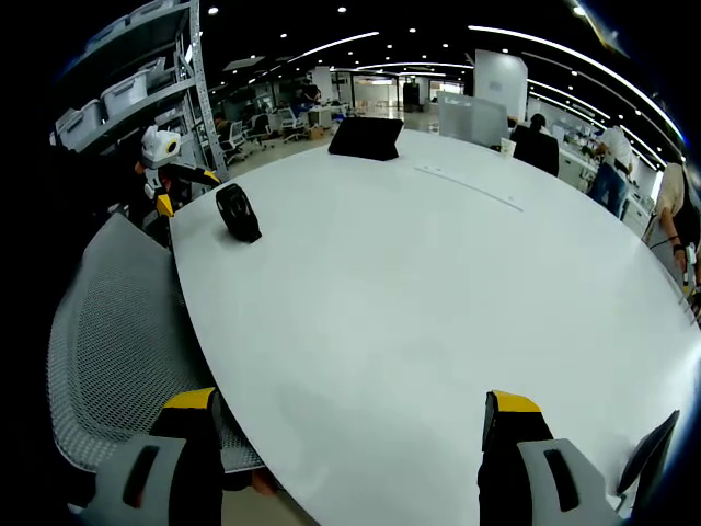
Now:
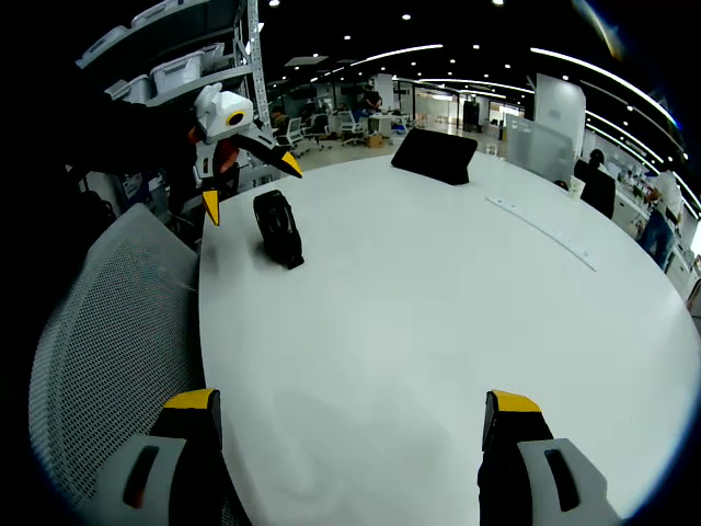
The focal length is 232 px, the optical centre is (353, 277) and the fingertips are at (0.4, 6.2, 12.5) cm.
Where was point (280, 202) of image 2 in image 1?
[238, 191]
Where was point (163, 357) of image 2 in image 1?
[164, 349]
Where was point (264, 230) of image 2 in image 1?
[226, 217]
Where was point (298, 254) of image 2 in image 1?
[257, 231]
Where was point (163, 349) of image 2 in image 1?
[162, 341]
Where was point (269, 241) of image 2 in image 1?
[232, 225]
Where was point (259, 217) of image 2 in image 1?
[221, 206]
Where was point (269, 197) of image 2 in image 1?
[228, 190]
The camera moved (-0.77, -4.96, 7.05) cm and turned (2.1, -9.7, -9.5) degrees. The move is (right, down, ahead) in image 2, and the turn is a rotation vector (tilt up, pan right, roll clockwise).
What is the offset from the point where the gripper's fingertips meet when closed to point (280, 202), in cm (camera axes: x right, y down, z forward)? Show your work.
Same point in image 1: (238, 191)
Lens distortion: too large to triangulate
Depth by eye ≈ 28.7 cm
Right of the camera ≈ -9.6 cm
Down from the camera ≈ -10.1 cm
Offset = (right, down, depth) − fingertips = (-9.6, -10.1, 28.7) − (0.4, 6.2, 12.5) = (-10.0, -16.3, 16.2) cm
Between the fingers? no
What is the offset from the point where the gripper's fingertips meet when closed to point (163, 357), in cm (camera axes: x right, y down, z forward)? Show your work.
Same point in image 1: (164, 349)
Lens distortion: too large to triangulate
Depth by eye ≈ 17.5 cm
Right of the camera ≈ -20.1 cm
Down from the camera ≈ 8.5 cm
Offset = (right, down, depth) − fingertips = (-20.1, 8.5, 17.5) − (0.4, 6.2, 12.5) = (-20.5, 2.3, 5.0) cm
Between the fingers? no
